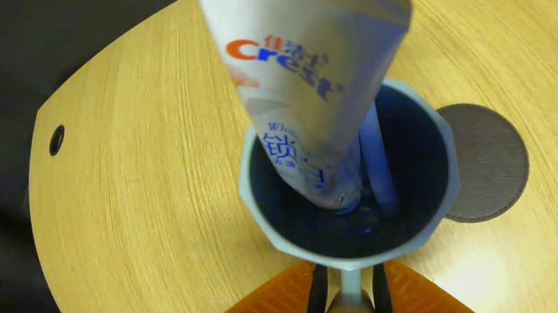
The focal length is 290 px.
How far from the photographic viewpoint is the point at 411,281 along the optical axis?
101 mm

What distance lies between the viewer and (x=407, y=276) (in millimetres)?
106

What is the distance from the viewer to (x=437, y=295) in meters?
0.09

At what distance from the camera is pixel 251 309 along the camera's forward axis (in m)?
0.10

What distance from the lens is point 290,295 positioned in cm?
10.3
